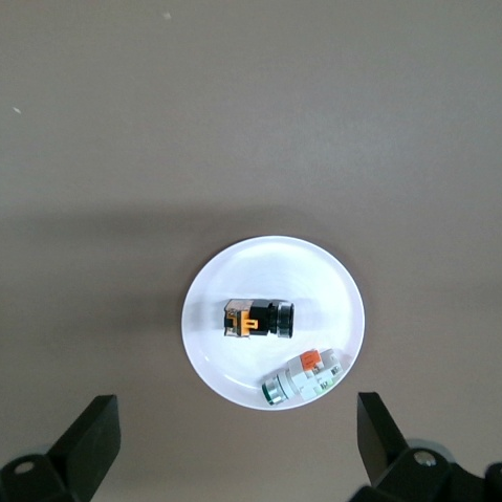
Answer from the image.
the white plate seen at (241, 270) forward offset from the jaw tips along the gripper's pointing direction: 25.2 cm.
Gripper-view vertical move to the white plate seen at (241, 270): Up.
